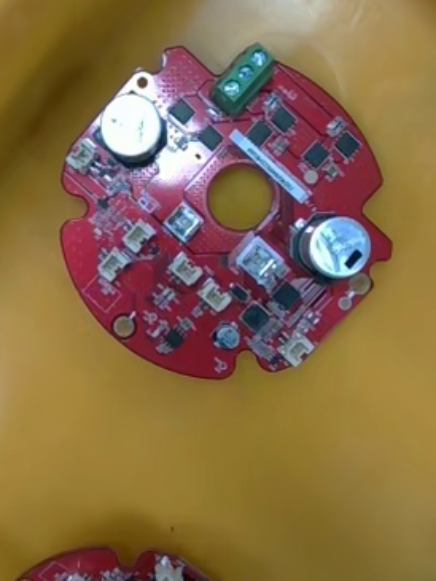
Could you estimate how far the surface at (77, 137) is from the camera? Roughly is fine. around 17 cm
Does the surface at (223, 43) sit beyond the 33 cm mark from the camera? nope
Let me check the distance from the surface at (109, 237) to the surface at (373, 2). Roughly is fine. around 10 cm
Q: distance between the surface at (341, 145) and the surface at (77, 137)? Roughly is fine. around 7 cm
